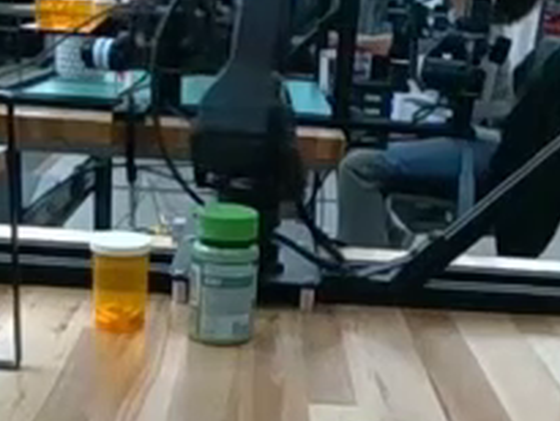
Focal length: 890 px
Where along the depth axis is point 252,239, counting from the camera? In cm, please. 67.5 centimeters
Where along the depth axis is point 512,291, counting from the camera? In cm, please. 79.7 centimeters
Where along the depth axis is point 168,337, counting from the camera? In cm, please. 68.4 centimeters
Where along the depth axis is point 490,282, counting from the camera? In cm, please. 81.6 centimeters
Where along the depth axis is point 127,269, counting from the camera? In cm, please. 69.3 centimeters
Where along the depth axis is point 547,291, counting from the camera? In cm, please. 80.2 centimeters
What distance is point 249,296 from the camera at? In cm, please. 67.8 centimeters
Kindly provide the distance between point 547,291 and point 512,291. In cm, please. 3.5 centimeters
